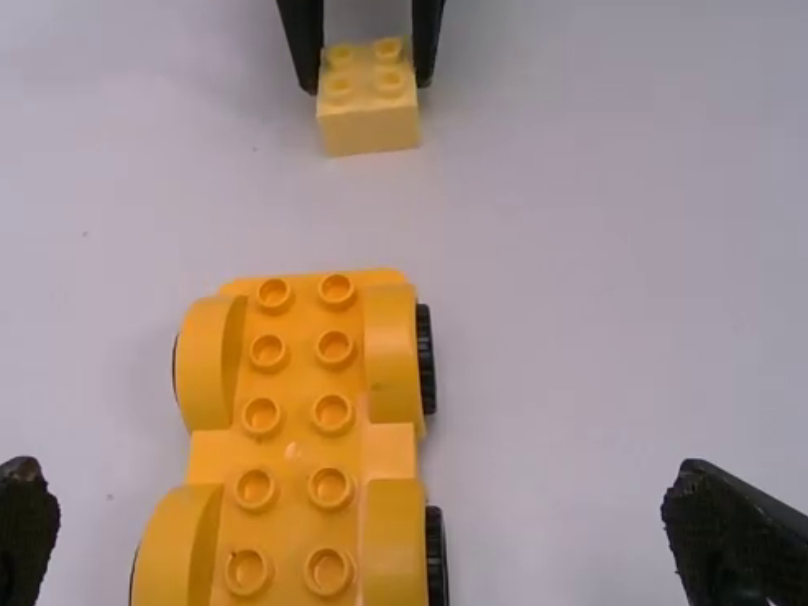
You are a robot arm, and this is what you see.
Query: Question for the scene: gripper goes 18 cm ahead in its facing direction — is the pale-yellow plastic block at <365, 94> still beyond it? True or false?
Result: false
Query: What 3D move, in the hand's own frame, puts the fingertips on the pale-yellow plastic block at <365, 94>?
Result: right 0.4 cm, up 3.1 cm and forward 13.6 cm
